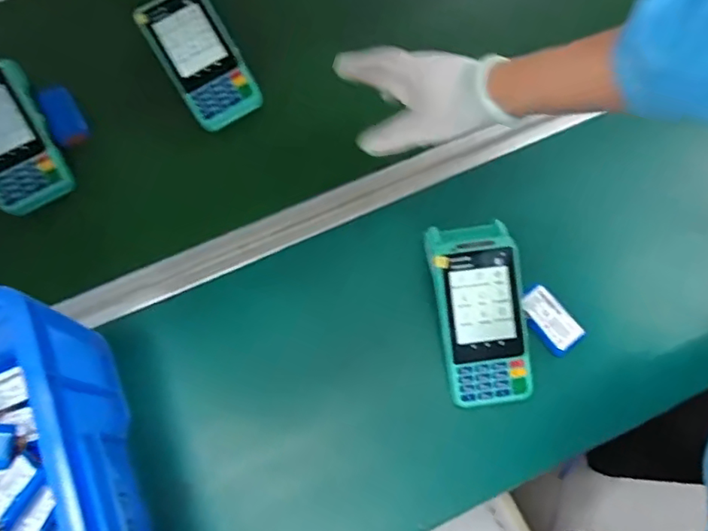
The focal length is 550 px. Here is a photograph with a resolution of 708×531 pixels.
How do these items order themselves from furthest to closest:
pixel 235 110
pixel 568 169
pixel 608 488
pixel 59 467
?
pixel 608 488, pixel 235 110, pixel 568 169, pixel 59 467

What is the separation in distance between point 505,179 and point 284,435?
331 millimetres

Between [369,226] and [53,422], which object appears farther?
[369,226]

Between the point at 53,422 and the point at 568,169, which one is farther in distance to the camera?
the point at 568,169

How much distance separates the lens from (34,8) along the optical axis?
3.210ft

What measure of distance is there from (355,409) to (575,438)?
20.9 centimetres

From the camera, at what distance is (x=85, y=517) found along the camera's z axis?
0.37 m

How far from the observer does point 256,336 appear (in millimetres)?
546

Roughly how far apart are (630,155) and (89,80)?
0.96m

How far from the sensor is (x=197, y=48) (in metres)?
0.61

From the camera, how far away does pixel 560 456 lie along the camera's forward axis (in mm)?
510

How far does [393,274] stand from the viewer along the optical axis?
567mm

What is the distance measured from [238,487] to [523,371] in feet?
0.92

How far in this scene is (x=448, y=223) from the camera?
567mm

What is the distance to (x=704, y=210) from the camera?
0.55 meters

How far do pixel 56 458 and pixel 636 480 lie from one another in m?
0.96

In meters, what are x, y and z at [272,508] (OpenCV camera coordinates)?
(-0.073, 0.218, 0.499)

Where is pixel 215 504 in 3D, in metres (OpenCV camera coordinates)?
(-0.124, 0.215, 0.502)

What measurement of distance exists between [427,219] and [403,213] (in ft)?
0.08

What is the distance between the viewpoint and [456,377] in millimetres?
500

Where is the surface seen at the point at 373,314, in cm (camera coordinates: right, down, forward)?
(2.0, 4.9, 55.9)

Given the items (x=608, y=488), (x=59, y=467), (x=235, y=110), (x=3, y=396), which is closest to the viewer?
(x=59, y=467)

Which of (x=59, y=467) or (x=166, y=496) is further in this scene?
(x=166, y=496)
